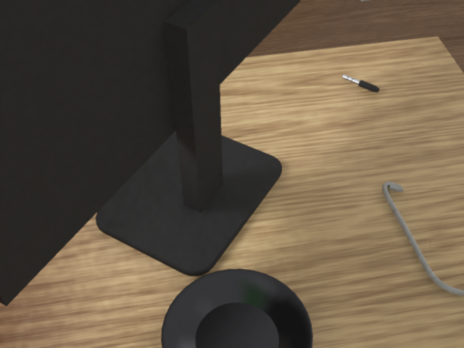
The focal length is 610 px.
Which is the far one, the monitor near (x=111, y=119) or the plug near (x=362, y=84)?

The plug.

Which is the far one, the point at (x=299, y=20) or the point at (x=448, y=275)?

The point at (x=299, y=20).

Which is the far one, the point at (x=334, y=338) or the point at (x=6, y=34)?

The point at (x=334, y=338).

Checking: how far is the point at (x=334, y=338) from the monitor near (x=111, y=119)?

33.3 cm.

